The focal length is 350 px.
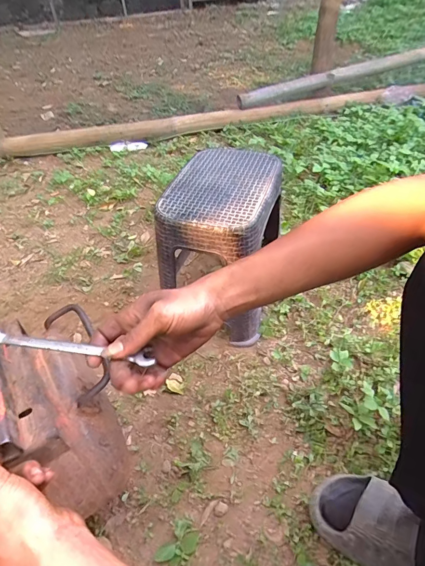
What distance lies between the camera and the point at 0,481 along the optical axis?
256mm

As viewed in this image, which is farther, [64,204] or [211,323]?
[64,204]

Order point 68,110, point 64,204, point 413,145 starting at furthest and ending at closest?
point 68,110
point 64,204
point 413,145

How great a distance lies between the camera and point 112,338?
0.357 m

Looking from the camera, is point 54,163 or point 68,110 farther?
point 68,110

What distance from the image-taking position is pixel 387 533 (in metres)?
0.459

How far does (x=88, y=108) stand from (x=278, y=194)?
1.344 meters

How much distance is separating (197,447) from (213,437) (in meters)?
0.033

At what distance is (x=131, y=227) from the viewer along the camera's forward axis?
104.7cm

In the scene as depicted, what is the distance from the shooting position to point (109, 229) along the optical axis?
1025mm

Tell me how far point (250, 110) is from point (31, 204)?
0.926 meters

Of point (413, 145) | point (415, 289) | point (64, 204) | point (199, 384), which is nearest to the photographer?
point (415, 289)

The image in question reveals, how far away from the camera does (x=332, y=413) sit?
2.077 feet

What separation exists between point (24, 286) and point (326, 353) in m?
0.735

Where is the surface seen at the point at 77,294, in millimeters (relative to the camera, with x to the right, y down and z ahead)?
(-333, 29, 869)

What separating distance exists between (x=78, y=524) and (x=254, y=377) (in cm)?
47.1

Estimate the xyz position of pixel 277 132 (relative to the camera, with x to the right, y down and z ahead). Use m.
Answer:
(0.256, -0.593, 1.381)

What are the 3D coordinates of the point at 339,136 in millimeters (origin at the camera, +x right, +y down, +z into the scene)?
(443, -510, 1224)

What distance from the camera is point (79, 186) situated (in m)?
1.181

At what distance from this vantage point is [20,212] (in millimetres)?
1108

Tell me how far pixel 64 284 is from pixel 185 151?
2.432ft

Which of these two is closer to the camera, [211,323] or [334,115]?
[211,323]

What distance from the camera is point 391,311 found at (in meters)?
0.738
